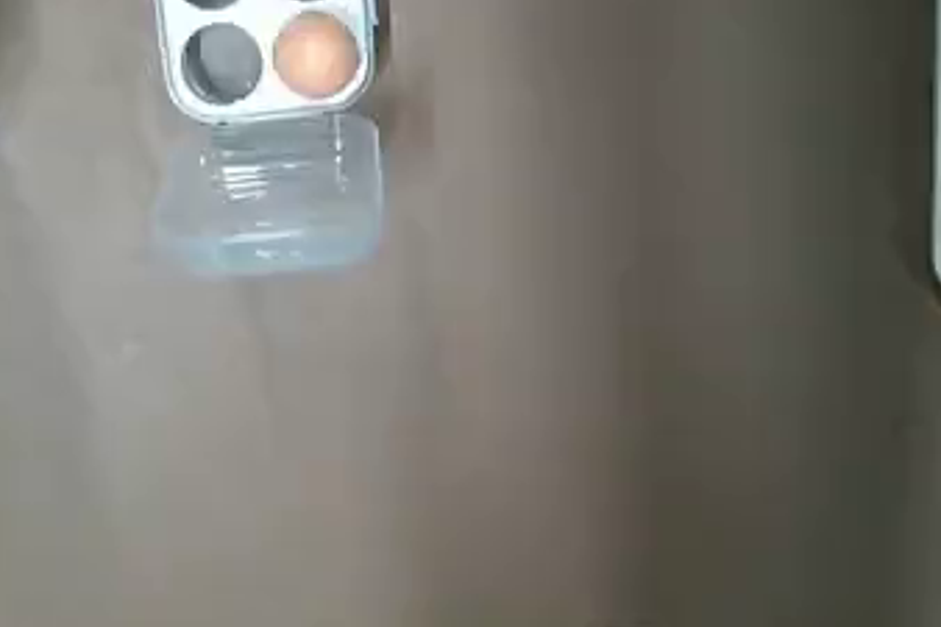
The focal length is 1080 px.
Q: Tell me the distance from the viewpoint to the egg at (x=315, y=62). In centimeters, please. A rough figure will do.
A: around 52 cm
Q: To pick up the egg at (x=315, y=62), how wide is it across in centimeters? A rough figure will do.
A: around 4 cm
